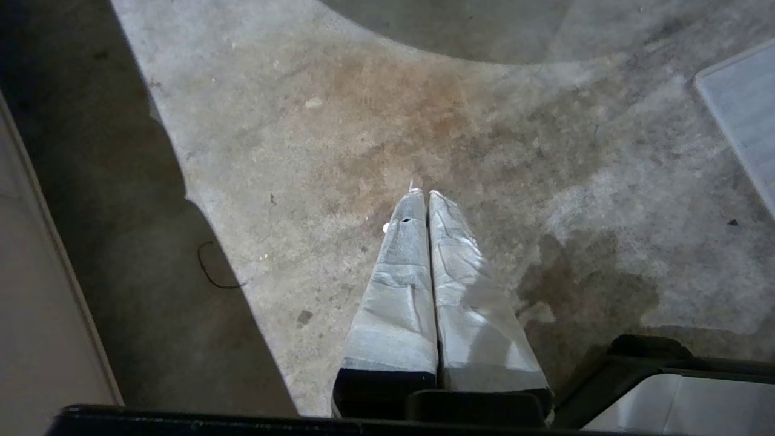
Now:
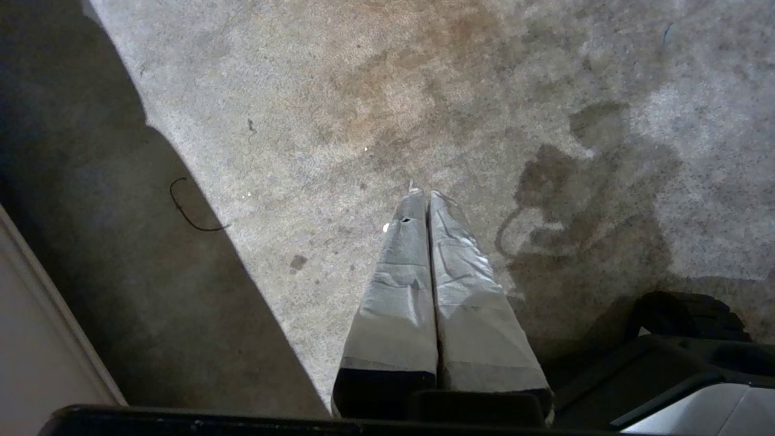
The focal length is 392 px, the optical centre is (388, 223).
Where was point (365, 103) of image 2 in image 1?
[367, 182]
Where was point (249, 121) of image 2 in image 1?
[271, 195]
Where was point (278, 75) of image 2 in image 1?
[298, 161]
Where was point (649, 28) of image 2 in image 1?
[582, 128]
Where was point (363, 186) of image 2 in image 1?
[364, 249]
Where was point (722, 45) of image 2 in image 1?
[638, 140]
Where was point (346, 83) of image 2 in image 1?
[352, 167]
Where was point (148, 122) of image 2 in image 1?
[186, 196]
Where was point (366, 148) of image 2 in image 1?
[367, 217]
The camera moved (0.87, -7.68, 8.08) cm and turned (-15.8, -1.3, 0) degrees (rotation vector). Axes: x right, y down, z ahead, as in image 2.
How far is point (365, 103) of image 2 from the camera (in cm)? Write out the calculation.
Match in image 1: (367, 182)
Lens distortion: small
Corrected for the turn = (367, 182) rotated by (15.8, 1.3, 0) degrees = (375, 67)
Shift in y = 67 − 103 = -36 px
Pixels from centre = 67 − 223 = -156 px
Depth = (focal length × move down − pixels from centre × move ahead) ÷ shift = (392 × (-7.68) − (-156) × 8.08) ÷ (-36) = (-3010.56 − (-1260.48)) ÷ (-36) = -1750.08 ÷ (-36) = 48.6 cm
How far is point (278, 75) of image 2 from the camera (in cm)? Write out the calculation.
Match in image 1: (298, 161)
Lens distortion: small
Corrected for the turn = (298, 161) rotated by (15.8, 1.3, 0) degrees = (300, 43)
Shift in y = 43 − 75 = -32 px
Pixels from centre = 43 − 223 = -180 px
Depth = (focal length × move down − pixels from centre × move ahead) ÷ shift = (392 × (-7.68) − (-180) × 8.08) ÷ (-32) = (-3010.56 − (-1454.4)) ÷ (-32) = -1556.16 ÷ (-32) = 48.6 cm
